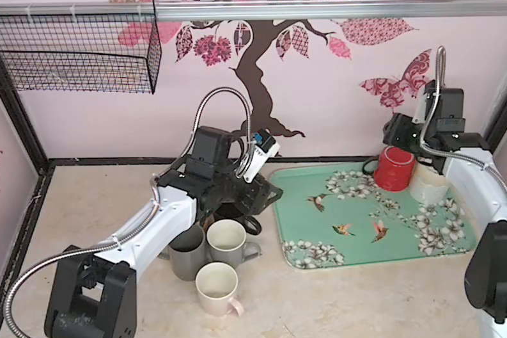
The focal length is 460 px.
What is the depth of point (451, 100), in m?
0.797
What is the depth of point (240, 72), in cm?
108.5
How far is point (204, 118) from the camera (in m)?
0.743
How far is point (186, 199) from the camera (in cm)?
66.7
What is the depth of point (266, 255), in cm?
104.4
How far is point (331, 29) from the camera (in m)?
1.010
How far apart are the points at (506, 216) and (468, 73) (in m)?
0.623
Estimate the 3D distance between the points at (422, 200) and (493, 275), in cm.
56.6
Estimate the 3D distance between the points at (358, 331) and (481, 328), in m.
0.314
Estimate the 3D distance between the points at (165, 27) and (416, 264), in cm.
75.4
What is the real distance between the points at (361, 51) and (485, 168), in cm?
47.8
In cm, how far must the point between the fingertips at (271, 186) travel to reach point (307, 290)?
24.3
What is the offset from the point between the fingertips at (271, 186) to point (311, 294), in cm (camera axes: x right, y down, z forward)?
9.0, 22.7, 6.2
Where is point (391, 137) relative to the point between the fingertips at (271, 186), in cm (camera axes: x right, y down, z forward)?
24.1, -9.8, 0.4
